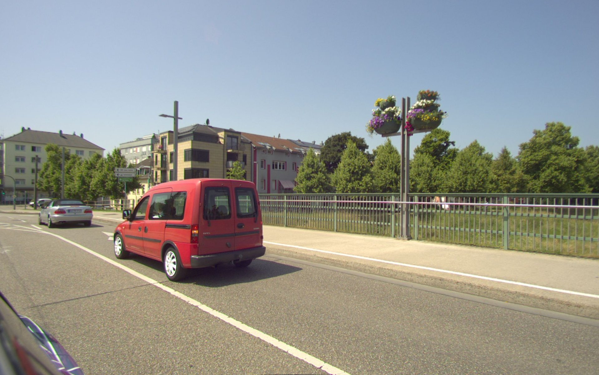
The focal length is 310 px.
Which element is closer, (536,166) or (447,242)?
(447,242)

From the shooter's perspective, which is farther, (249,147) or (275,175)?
(275,175)

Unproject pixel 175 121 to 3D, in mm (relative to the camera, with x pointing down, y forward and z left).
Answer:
(-3917, 19278, 7403)

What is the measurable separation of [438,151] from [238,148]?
127 ft

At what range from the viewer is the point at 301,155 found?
198 feet

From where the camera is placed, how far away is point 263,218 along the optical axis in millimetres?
5150

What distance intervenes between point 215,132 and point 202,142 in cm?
485

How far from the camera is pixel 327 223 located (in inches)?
423

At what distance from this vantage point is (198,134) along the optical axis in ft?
152

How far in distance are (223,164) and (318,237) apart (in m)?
40.1

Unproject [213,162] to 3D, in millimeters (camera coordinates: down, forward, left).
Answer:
(-3529, 46528, 12188)

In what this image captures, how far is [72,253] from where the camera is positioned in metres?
7.94

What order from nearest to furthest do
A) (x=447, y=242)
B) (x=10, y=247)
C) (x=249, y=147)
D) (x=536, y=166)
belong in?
(x=447, y=242) < (x=10, y=247) < (x=249, y=147) < (x=536, y=166)

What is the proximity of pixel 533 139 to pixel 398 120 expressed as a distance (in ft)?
194

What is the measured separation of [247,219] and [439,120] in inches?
233

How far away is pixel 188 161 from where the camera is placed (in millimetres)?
44719

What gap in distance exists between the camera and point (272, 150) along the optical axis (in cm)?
5473

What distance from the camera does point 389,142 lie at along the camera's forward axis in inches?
1575

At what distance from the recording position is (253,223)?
493cm

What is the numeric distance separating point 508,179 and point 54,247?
61.2 metres

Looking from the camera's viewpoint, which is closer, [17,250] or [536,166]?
[17,250]

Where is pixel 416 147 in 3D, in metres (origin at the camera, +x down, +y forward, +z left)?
(-6.76, 54.88, -21.50)

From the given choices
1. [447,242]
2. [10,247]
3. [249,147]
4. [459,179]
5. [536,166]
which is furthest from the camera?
[536,166]
